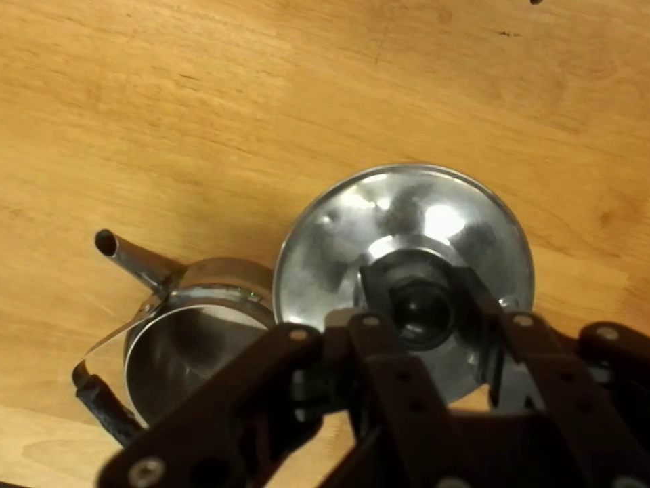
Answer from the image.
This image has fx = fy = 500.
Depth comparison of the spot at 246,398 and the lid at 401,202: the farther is the lid at 401,202.
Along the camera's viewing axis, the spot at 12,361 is 35.9 cm out.
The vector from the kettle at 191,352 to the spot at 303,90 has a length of 19.2 cm.
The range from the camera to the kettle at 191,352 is 34.7 cm.
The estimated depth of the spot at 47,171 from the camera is 32.1 cm.
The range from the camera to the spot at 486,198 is 17.0 cm.
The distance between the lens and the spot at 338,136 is 31.6 cm.
